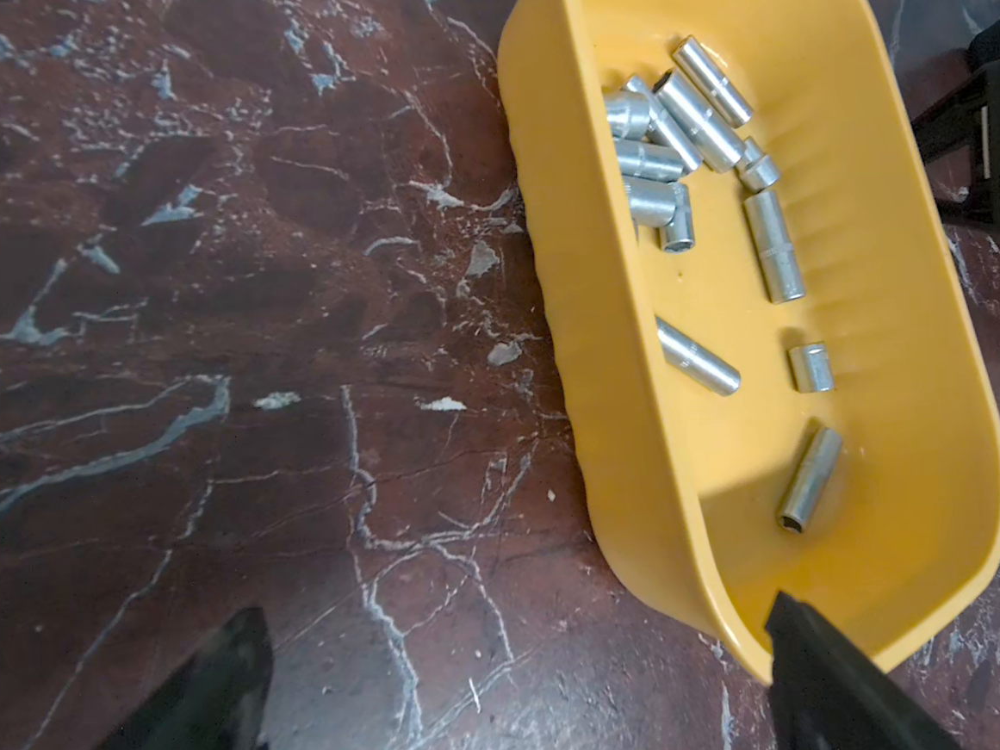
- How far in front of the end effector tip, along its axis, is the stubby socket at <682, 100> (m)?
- 0.195 m
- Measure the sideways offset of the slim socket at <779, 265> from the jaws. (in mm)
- right by 116 mm
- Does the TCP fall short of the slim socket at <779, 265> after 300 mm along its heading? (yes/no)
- no
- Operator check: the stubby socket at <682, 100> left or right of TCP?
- right
